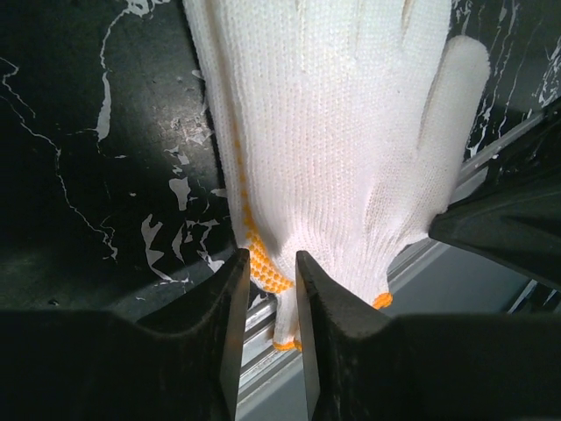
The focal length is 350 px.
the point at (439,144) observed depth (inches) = 7
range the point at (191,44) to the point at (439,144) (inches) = 5
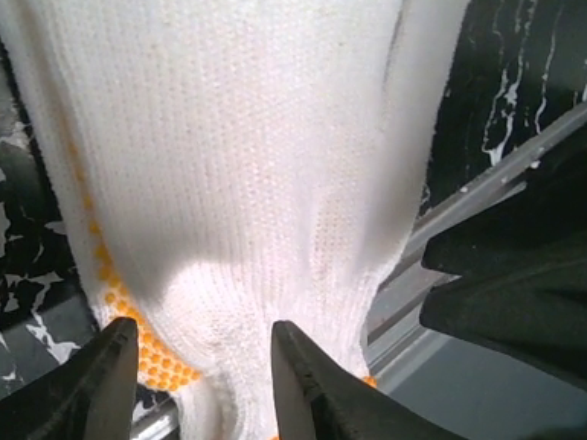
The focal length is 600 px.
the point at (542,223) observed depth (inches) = 9
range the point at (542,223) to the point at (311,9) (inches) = 5
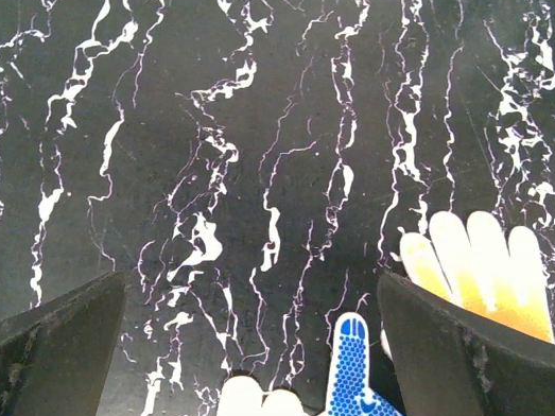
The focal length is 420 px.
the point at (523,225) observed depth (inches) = 15
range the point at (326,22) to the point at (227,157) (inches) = 6
